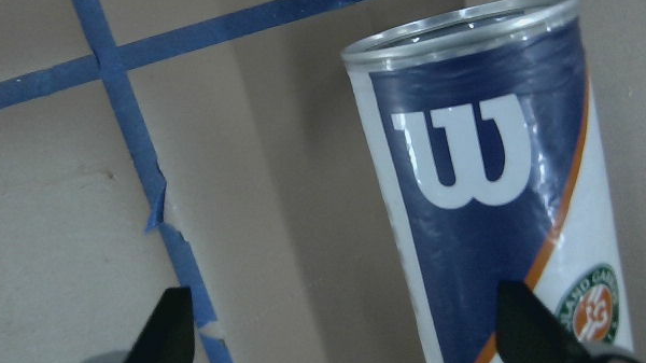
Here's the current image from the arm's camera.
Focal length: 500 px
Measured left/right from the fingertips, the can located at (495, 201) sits 44 millimetres right.
